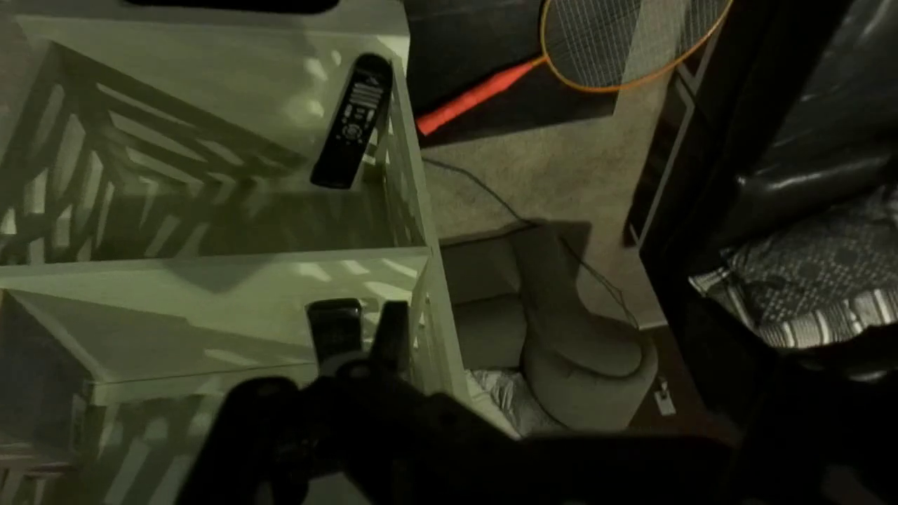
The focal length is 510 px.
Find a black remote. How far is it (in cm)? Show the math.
Location: (369, 86)
Edge pixels: (335, 115), (372, 130)
Size in pixels = sqrt((372 - 335)^2 + (130 - 115)^2) = 40 px
Real size ≈ 5.3 cm
Distance = focal length * real size / size in pixels = 510 * 5.3 / 40 = 67.6 cm
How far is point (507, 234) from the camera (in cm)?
182.7
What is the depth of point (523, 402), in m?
1.82
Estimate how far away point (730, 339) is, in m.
0.13
